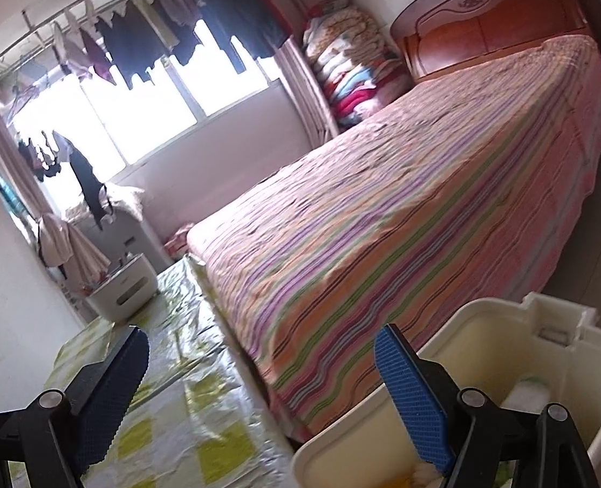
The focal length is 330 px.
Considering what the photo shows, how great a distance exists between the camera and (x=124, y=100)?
2.37 meters

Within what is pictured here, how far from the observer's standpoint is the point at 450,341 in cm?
23.6

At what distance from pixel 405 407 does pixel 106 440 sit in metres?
0.08

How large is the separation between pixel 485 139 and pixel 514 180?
0.336 ft

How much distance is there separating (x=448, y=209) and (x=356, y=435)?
1.244 feet

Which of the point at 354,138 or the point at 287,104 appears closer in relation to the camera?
the point at 354,138

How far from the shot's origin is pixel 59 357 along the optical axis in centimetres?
80.9

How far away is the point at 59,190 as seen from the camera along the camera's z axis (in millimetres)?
1833

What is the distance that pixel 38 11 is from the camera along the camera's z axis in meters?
1.33

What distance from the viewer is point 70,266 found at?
5.263 feet

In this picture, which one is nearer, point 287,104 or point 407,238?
point 407,238

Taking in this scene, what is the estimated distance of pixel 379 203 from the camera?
560 mm

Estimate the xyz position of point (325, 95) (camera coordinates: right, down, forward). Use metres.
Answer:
(0.251, -1.319, 2.762)

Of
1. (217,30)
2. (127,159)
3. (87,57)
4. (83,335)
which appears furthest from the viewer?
(127,159)

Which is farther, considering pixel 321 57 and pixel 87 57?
pixel 321 57

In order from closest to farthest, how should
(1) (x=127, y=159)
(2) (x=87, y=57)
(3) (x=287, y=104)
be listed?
1. (2) (x=87, y=57)
2. (1) (x=127, y=159)
3. (3) (x=287, y=104)

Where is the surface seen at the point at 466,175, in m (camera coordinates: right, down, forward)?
(0.287, -0.115, 0.508)

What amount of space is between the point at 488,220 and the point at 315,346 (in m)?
0.37

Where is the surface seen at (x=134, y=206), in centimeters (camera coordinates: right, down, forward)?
(-112.7, -25.9, 206.2)

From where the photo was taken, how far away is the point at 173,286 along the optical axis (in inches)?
32.31

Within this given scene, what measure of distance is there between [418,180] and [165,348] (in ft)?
1.73

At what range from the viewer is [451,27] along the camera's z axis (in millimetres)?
1674

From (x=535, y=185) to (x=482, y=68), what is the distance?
1.35 m
